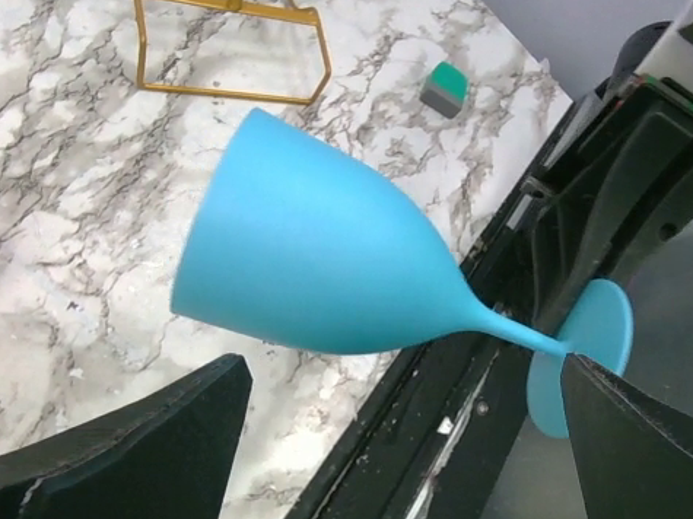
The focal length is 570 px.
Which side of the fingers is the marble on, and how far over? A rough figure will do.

25 centimeters left

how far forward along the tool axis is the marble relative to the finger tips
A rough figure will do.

~26 centimeters

